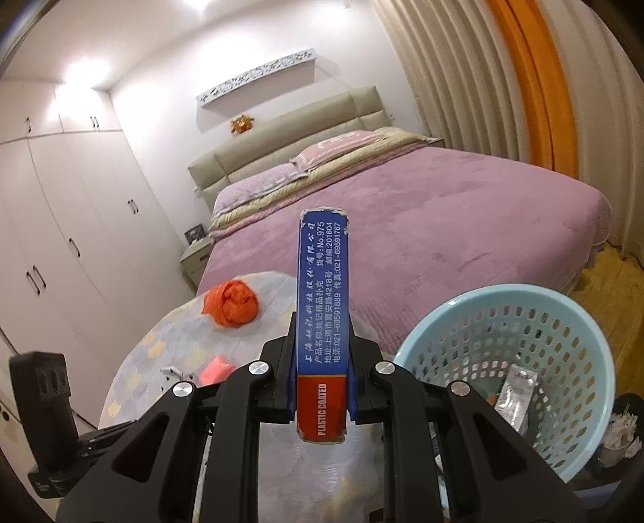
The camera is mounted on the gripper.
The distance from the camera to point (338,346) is 3.2 inches.
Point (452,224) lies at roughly 27.4 inches from the camera.
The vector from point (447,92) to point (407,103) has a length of 24.0 inches.
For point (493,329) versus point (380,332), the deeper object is point (380,332).
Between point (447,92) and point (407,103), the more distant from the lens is point (407,103).
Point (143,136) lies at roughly 67.9 inches from the camera.
